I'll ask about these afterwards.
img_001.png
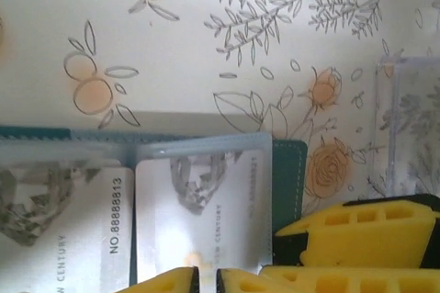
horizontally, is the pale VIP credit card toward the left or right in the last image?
left
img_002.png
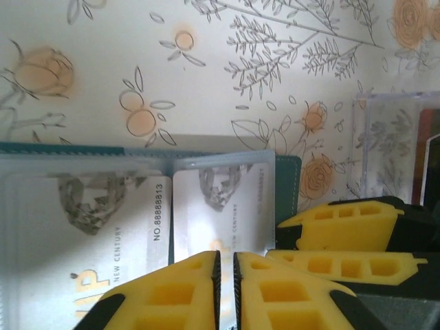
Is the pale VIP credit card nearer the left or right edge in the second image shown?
left
